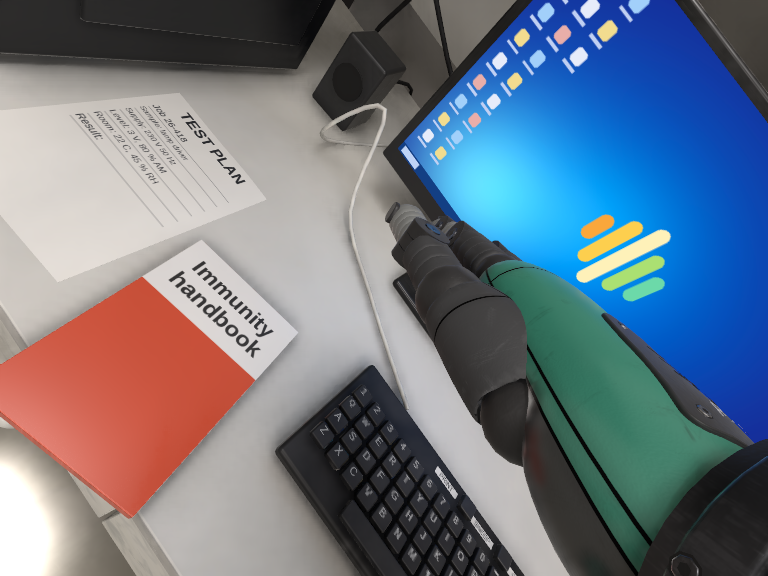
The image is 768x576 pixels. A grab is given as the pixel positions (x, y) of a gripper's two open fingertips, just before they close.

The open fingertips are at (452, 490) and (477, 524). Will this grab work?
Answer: Yes

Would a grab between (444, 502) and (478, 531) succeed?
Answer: No

